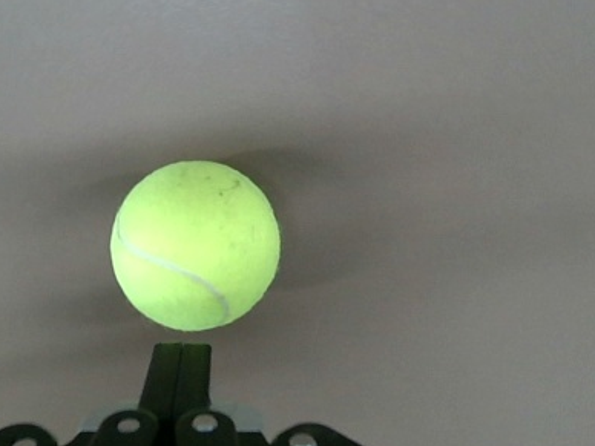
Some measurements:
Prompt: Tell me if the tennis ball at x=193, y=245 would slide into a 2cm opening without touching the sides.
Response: no

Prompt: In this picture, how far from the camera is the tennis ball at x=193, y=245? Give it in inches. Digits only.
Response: 7.0

